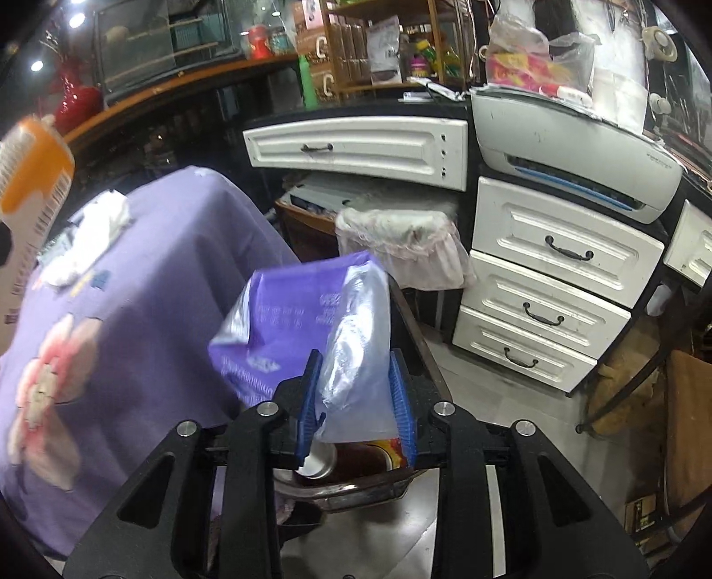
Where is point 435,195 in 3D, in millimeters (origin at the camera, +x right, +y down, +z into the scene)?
(209, -245, 677)

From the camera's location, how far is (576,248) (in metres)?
0.406

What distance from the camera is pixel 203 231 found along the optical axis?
229 millimetres

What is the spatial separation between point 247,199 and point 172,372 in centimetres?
29.9

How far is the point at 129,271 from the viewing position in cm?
16.8

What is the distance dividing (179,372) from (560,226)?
606 mm

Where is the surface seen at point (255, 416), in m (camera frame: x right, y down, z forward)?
(-0.030, 0.038, 0.071)

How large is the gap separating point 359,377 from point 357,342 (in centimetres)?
1.5

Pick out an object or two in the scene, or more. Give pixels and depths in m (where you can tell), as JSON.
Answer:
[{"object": "dark trash bin", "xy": [356, 490], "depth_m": 0.184}, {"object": "bottle", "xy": [31, 178]}, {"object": "pale liner", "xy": [401, 241], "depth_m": 0.645}, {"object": "can", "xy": [321, 459], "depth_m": 0.292}, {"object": "printer", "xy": [574, 152]}]

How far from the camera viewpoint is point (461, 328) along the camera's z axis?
73.9cm

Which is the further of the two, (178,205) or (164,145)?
(164,145)

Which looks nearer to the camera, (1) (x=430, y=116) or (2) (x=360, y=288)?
(2) (x=360, y=288)

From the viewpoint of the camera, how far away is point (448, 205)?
0.610 metres

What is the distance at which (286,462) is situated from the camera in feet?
0.208

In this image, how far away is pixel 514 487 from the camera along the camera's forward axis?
4.9cm

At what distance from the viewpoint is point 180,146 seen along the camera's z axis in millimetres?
1369

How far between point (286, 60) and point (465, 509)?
1.271 metres

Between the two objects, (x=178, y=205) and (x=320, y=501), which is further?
(x=178, y=205)
